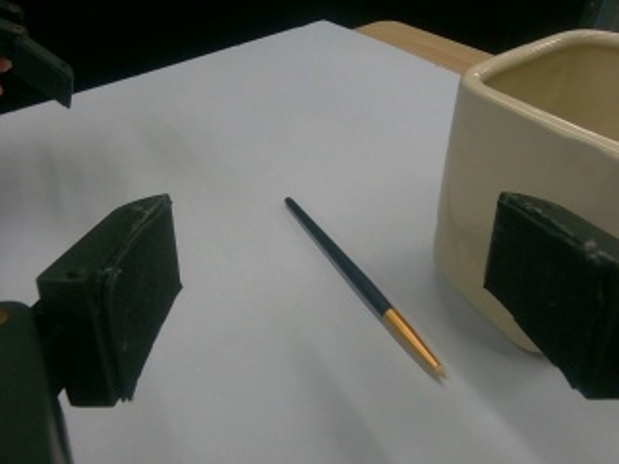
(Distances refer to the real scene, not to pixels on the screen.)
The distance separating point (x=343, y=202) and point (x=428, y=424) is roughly 0.148 m.
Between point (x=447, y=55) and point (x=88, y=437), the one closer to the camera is point (x=88, y=437).
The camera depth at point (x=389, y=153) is 0.315 m.
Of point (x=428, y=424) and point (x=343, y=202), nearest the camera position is point (x=428, y=424).
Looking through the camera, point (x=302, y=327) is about 0.211 m away.
